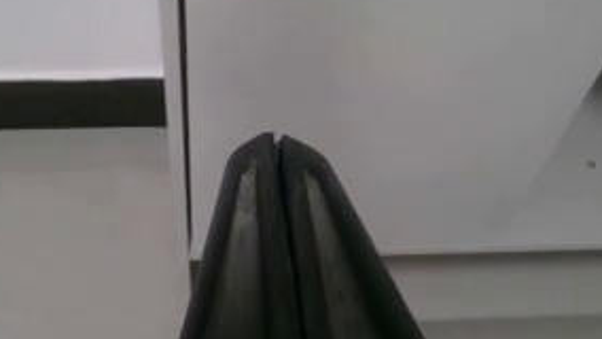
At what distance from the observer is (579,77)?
437mm

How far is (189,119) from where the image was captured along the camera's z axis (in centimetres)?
42.1

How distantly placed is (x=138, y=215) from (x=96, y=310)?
0.115m

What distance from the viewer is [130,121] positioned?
77.9 cm

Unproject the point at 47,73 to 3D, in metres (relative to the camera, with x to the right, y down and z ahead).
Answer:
(-0.277, -0.105, 0.727)

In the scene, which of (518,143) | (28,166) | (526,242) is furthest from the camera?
(28,166)

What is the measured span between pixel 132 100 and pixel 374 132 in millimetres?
389

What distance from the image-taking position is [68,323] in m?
0.640

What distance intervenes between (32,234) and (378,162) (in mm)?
399

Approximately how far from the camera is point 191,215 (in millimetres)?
496

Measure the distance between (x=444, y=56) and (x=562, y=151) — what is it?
285 mm

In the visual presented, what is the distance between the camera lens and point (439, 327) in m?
0.695

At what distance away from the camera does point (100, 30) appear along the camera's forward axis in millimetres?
699

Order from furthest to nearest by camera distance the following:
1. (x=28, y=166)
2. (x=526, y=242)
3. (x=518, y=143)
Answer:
(x=28, y=166) > (x=526, y=242) > (x=518, y=143)

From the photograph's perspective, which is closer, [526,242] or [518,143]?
[518,143]

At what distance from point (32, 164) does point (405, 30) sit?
1.645ft

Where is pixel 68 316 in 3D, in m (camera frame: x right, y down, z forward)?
(-0.226, 0.143, 0.643)

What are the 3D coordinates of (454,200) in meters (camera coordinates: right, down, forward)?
(0.111, 0.023, 0.527)

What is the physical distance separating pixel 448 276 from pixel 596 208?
0.151 metres

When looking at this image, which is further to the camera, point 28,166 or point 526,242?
point 28,166

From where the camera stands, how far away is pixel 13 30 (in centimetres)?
68.2

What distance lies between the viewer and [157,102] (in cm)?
76.4

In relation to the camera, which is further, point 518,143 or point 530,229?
point 530,229
